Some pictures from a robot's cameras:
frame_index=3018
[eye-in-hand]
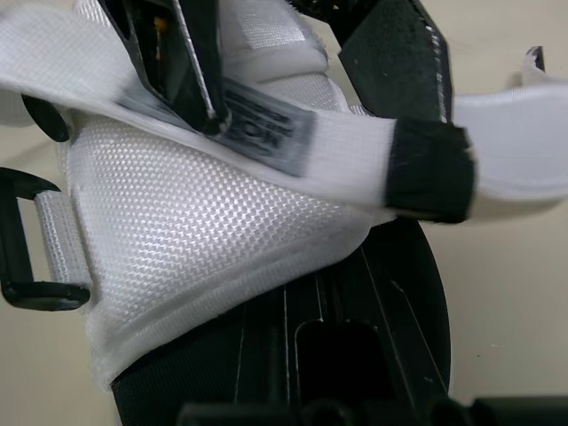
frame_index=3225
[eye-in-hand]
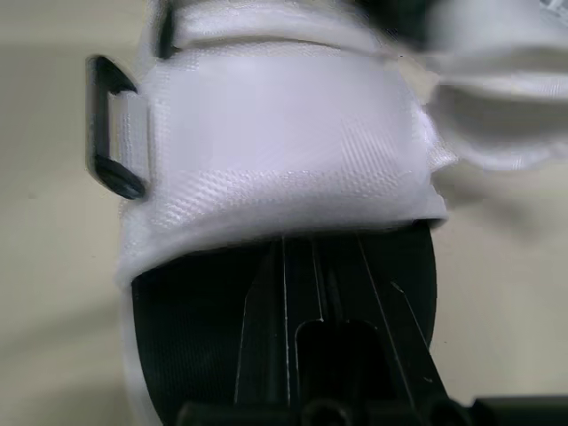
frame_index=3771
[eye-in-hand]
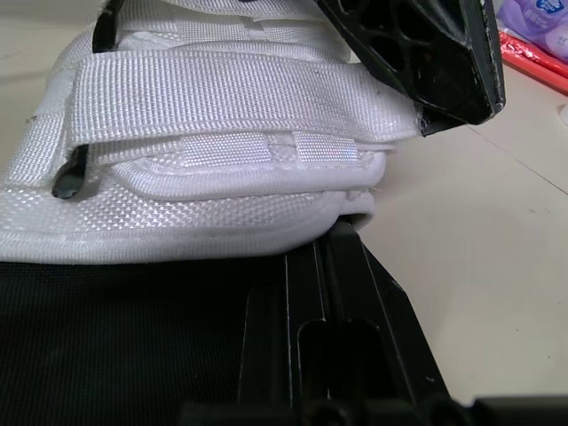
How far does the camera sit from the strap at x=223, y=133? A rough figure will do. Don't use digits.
Seven centimetres
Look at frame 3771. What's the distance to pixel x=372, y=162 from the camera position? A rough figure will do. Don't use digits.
Nine centimetres
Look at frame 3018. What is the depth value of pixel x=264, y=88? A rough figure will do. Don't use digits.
Seven centimetres
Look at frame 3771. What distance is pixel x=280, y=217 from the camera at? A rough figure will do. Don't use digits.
Seven centimetres
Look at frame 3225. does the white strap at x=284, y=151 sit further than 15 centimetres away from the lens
No
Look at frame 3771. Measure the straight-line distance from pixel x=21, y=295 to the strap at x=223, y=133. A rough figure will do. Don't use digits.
Six centimetres
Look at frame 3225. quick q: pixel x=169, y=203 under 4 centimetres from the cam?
No
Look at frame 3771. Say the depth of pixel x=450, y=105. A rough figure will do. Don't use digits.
Eight centimetres
